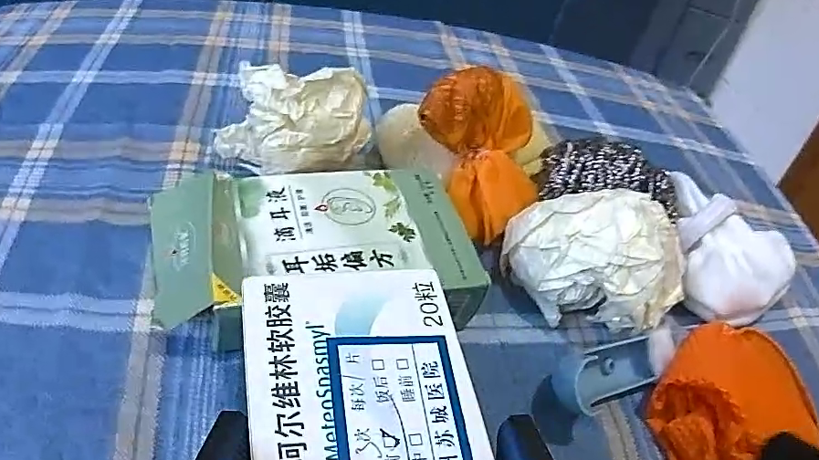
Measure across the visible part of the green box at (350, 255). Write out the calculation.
Actual size ≈ 10.2 cm
Edges: (152, 265), (474, 250)
Apparent size = √((474 - 152)² + (265 - 250)²) = 322 px
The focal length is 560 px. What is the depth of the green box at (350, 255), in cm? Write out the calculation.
Distance = focal length · actual size / apparent size = 560 · 10.2 / 322 = 17.7 cm
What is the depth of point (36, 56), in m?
0.26
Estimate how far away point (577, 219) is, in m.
0.18
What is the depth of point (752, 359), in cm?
17.8
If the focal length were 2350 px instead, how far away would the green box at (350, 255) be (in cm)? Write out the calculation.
Distance = focal length · actual size / apparent size = 2350 · 10.2 / 322 = 74.4 cm
